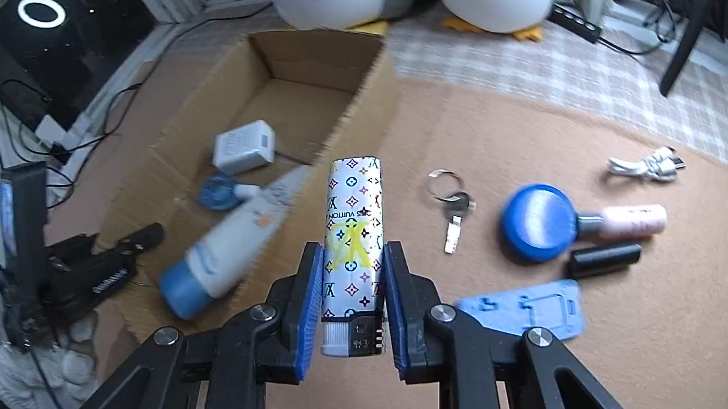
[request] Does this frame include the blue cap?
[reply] Yes.
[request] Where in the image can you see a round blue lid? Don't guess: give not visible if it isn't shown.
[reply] [538, 221]
